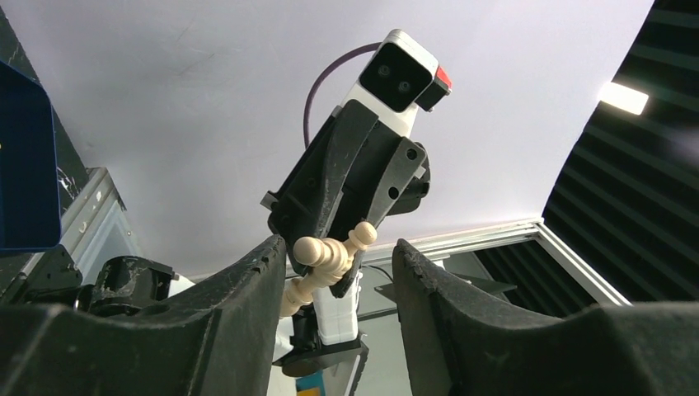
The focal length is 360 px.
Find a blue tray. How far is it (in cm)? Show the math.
Pixel: (30, 205)
Opposite edges: (30, 79), (30, 251)
Span in the image = 251 − 79 = 172 px
Physical span ≈ 18.4 cm
Distance from the camera = focal length × physical span ÷ span in the image = 360 × 18.4 ÷ 172 = 38.5 cm
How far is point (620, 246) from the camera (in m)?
2.59
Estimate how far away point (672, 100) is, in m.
2.17
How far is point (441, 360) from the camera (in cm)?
7.7
